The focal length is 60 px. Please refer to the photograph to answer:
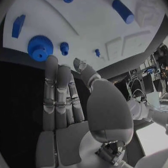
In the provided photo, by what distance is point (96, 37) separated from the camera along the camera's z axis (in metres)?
0.128

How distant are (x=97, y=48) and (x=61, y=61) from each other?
12.0 cm

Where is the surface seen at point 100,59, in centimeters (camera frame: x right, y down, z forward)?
(6.8, -8.4, 22.5)

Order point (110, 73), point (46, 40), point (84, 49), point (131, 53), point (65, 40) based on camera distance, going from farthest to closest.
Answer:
point (110, 73) → point (131, 53) → point (84, 49) → point (65, 40) → point (46, 40)

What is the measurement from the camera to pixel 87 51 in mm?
170

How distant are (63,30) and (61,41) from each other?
0.081ft

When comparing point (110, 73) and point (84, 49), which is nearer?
point (84, 49)

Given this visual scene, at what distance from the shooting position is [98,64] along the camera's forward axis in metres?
0.269

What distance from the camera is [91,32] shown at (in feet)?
0.366

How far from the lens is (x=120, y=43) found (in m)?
0.146

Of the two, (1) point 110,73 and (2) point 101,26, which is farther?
(1) point 110,73

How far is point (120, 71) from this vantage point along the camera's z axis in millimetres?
502

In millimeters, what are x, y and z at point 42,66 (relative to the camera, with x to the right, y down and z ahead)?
(-149, -53, 170)

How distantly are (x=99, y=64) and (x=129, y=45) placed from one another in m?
0.151

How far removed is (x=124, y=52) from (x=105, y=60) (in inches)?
3.64

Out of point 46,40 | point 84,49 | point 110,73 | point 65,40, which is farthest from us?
point 110,73

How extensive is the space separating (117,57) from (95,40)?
0.159 m

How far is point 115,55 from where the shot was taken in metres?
0.213

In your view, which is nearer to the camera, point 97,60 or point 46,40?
point 46,40

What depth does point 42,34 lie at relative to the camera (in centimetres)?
8.1

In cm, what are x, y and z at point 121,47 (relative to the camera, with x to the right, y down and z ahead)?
(13.6, -10.8, 16.7)

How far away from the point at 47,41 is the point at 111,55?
0.702 ft

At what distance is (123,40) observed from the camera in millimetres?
140
